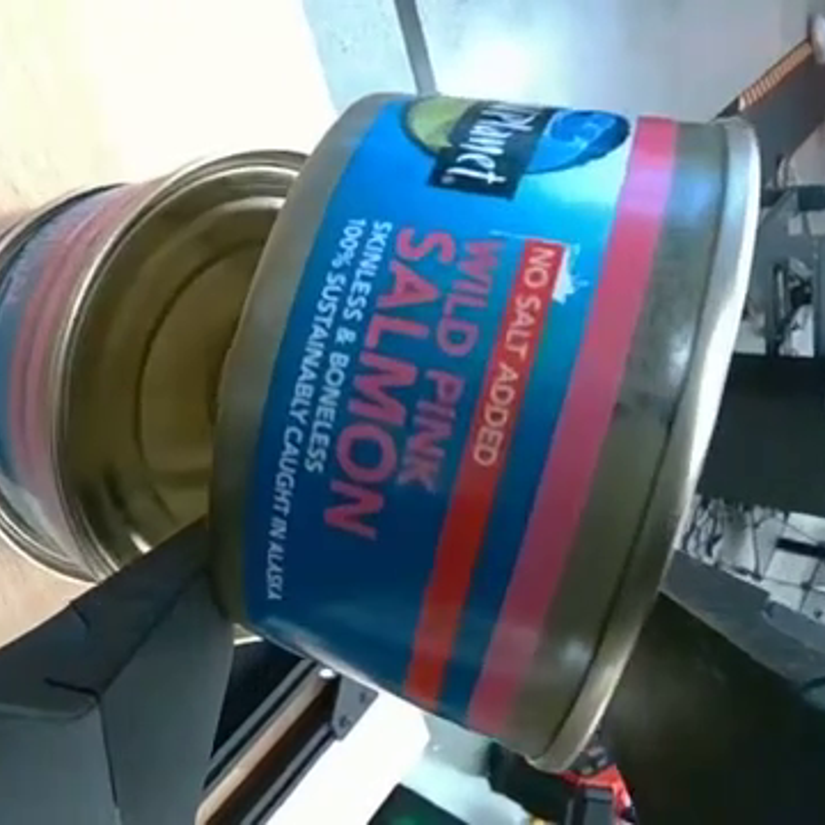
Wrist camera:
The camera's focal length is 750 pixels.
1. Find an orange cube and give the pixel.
I don't see any orange cube in this image.
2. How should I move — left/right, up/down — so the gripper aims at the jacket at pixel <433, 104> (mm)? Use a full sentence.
I can't see the jacket here.
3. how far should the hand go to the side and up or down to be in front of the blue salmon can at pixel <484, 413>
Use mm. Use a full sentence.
The lateral and vertical move bringing the gripper in line with the blue salmon can at pixel <484, 413> is 4 mm right and 30 mm up.
